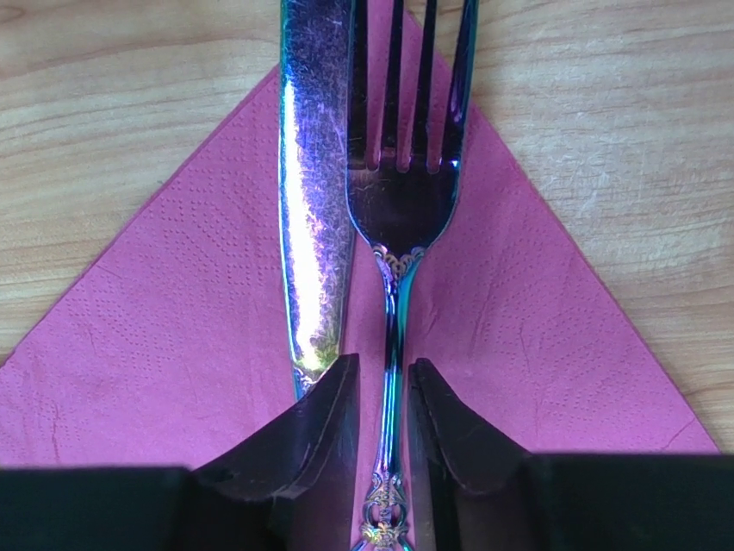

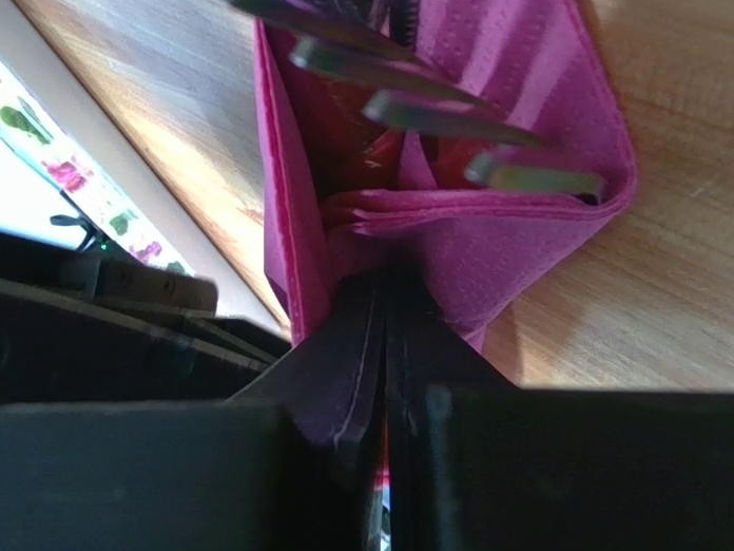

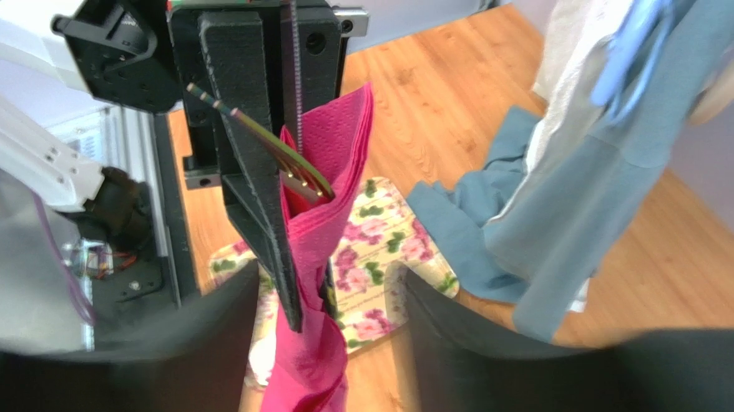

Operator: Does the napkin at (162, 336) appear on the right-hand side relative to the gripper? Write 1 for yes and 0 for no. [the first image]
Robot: 0
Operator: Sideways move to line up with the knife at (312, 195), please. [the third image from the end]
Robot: Around 0.7 inches left.
